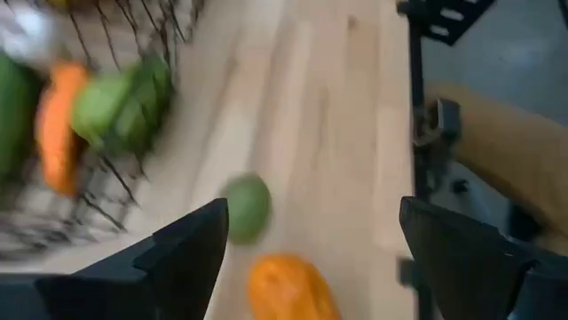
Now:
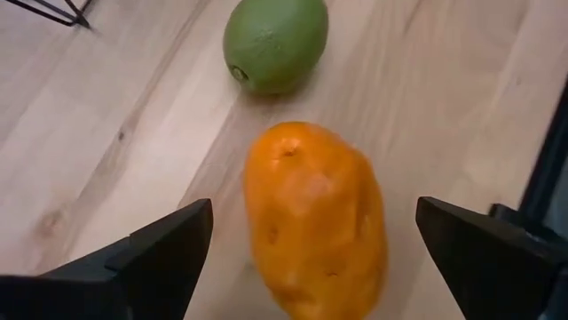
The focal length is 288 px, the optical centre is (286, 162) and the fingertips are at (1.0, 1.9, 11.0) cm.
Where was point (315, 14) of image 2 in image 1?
[257, 193]
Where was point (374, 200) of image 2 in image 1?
[322, 288]
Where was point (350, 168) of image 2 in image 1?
[304, 276]
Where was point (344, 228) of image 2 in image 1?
[310, 311]
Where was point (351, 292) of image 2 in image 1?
out of view
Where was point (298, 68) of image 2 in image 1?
[258, 221]
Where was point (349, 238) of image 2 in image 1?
[314, 316]
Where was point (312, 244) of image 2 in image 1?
out of view
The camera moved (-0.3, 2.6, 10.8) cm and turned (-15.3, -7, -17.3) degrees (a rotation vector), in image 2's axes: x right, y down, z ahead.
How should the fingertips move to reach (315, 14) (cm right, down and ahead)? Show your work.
Match in image 1: (257, 193)
Lens distortion: small
With the camera's turn undone = (257, 193) rotated by (15.3, 7, 17.3) degrees = (296, 112)
Parallax in y = 112 - 14 = 98 px
Pixels from centre = 112 - 162 = -50 px
Depth = (focal length * move down - pixels from centre * move ahead) / parallax = (288 * 2.6 - (-50) * 10.8) / 98 = (748.8 - (-540)) / 98 = 1288.8 / 98 = 13.2 cm
Right of the camera = (x - centre x) * depth / focal length = (315 - 286) * 13.2 / 288 = 1.3 cm
Down from the camera = (y - centre y) * depth / focal length = (14 - 162) * 13.2 / 288 = -6.8 cm
From the fingertips = (right, down, depth) - fingertips = (1.3, -6.8, 13.2) - (1.0, 1.9, 11.0) = (0.3, -8.7, 2.2) cm
Would closing now pinch that exact spot? no
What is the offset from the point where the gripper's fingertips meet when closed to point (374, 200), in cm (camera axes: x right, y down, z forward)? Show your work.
Match in image 1: (322, 288)
Lens distortion: small
With the camera's turn undone = (322, 288) rotated by (15.3, 7, 17.3) degrees = (328, 216)
Parallax in x = 328 - 374 = -46 px
Pixels from centre = 328 - 286 = 42 px
Depth = (focal length * move right - pixels from centre * move ahead) / parallax = (288 * (-0.3) - 42 * 10.8) / (-46) = (-86.4 - 453.6) / (-46) = -540 / (-46) = 11.7 cm
Right of the camera = (x - centre x) * depth / focal length = (374 - 286) * 11.7 / 288 = 3.6 cm
Down from the camera = (y - centre y) * depth / focal length = (200 - 162) * 11.7 / 288 = 1.5 cm
From the fingertips = (right, down, depth) - fingertips = (3.6, 1.5, 11.7) - (1.0, 1.9, 11.0) = (2.6, -0.4, 0.7) cm
Would closing now pinch that exact spot? maybe
